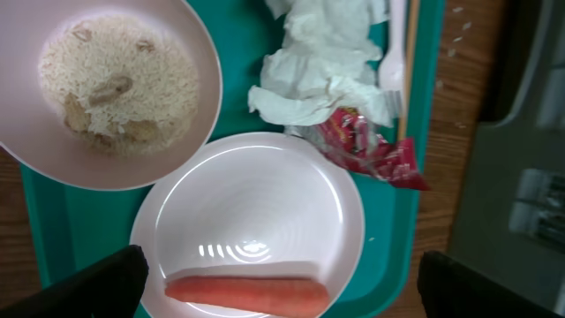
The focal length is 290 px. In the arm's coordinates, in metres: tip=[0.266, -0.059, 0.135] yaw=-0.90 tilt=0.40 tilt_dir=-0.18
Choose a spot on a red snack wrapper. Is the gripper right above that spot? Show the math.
Red snack wrapper: pixel (356, 148)
Spot straight below the gripper: (229, 169)
Gap right in the image ≈ 0.094 m
Gap up in the image ≈ 0.017 m
Image right, in the arm's axes = (cos(yaw), sin(yaw)) = (cos(-0.90), sin(-0.90)) = (0.622, -0.783)
Image up, in the arm's axes = (-sin(yaw), cos(yaw)) = (0.783, 0.622)
Move = gap right × image right + gap up × image up = 0.094 × (0.622, -0.783) + 0.017 × (0.783, 0.622) = (0.072, -0.063) m
Target = tip + move = (0.266, -0.059) + (0.072, -0.063) = (0.338, -0.122) m
Length of the move = √(0.072² + (-0.063)²) = 0.096 m
Lined up (within 0.02 m)? 0.096 ≥ 0.02, so no
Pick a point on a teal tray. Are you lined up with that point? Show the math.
Teal tray: pixel (81, 219)
Spot straight below the gripper: (229, 169)
Gap right in the image ≈ -0.106 m
Gap up in the image ≈ -0.032 m
Image right, in the arm's axes = (cos(yaw), sin(yaw)) = (cos(-0.90), sin(-0.90)) = (0.622, -0.783)
Image up, in the arm's axes = (-sin(yaw), cos(yaw)) = (0.783, 0.622)
Move = gap right × image right + gap up × image up = -0.106 × (0.622, -0.783) + (-0.032) × (0.783, 0.622) = (-0.091, 0.063) m
Target = tip + move = (0.266, -0.059) + (-0.091, 0.063) = (0.175, 0.004) m
Length of the move = √((-0.091)² + 0.063²) = 0.111 m
Lined up (within 0.02 m)? 0.111 ≥ 0.02, so no
